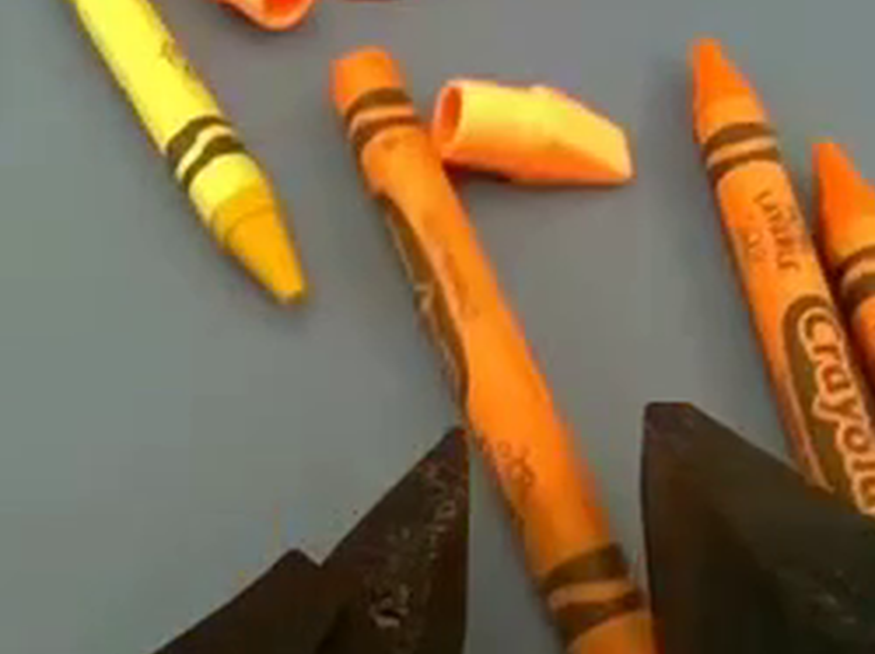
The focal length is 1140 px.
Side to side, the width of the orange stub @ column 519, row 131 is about 11 mm.
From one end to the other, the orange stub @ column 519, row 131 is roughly 24 mm.
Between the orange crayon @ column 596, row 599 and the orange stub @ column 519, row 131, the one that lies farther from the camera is the orange stub.
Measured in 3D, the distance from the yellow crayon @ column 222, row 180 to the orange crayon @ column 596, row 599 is 59 mm.
